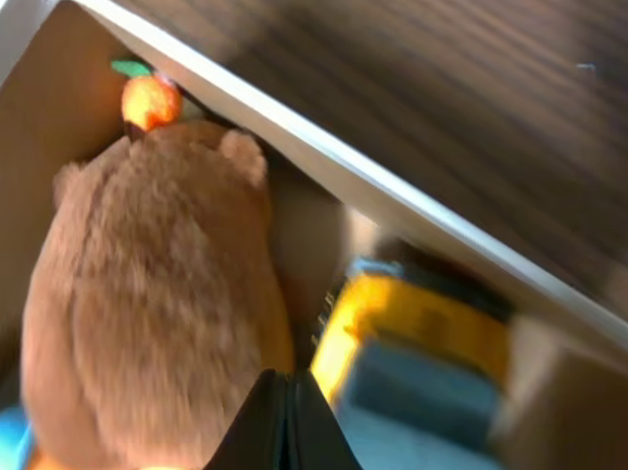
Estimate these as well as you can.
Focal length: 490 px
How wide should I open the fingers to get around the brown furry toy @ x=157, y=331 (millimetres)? 69 mm
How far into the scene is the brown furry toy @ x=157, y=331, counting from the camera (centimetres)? 12.3 cm
